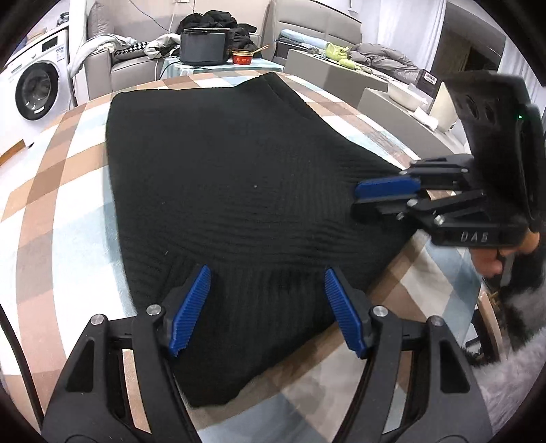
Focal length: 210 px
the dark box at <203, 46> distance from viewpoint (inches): 31.0
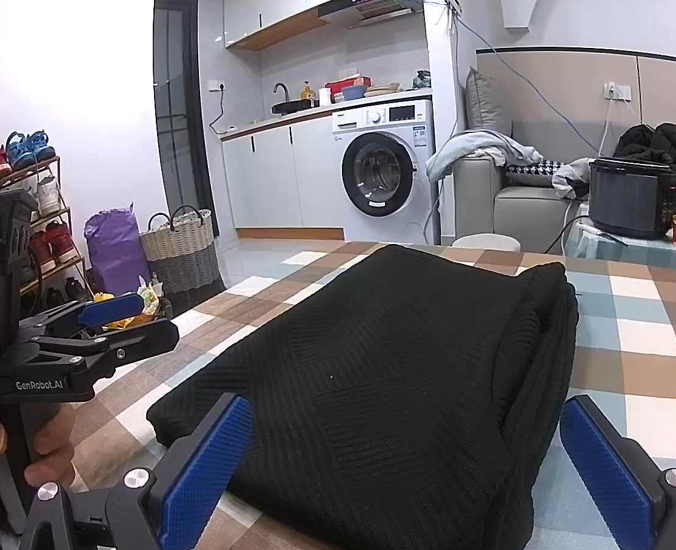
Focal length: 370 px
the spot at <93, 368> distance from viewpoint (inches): 7.1
